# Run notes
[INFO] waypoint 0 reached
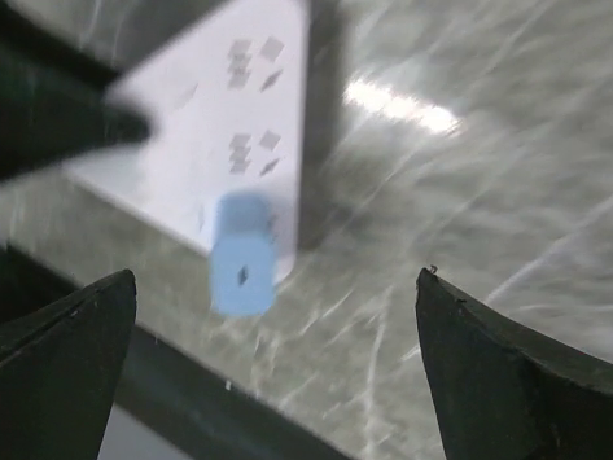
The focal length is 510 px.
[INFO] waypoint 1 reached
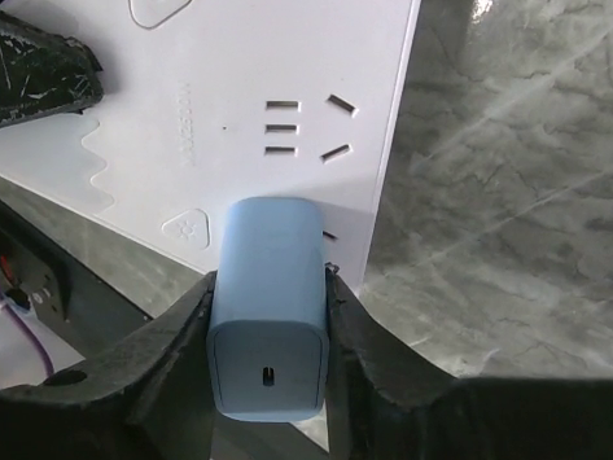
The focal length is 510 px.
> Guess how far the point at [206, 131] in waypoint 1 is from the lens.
12.4 centimeters
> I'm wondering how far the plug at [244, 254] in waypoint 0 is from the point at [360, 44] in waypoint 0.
11.0 centimeters
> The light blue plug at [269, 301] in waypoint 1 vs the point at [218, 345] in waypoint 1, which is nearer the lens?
the point at [218, 345] in waypoint 1
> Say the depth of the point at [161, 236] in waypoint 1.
14.5 centimeters
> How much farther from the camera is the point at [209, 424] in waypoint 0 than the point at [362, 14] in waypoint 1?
31.7 centimeters
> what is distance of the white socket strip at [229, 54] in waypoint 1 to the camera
11.1 centimeters
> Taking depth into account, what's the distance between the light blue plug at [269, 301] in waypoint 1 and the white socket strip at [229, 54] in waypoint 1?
5.5 centimeters
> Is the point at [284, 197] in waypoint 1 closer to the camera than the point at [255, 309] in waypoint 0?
yes
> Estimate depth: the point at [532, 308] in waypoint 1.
16.5 centimeters
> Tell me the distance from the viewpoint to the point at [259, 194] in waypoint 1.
13.8 centimeters
